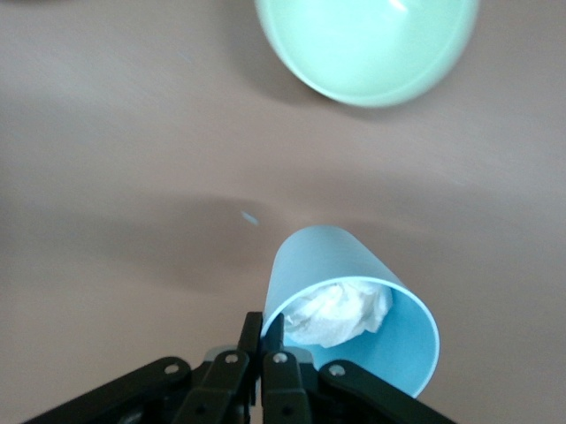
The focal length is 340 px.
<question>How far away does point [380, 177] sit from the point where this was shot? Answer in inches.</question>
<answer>roughly 11.5 inches</answer>
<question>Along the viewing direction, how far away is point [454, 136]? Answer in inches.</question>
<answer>roughly 11.4 inches</answer>
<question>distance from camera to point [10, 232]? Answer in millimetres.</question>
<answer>roughly 275 millimetres</answer>
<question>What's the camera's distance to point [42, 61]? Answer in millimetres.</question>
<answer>roughly 250 millimetres</answer>
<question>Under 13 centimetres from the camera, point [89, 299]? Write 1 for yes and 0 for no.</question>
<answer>0</answer>
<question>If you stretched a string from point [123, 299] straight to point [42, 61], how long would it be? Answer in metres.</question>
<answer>roughly 0.196 metres</answer>
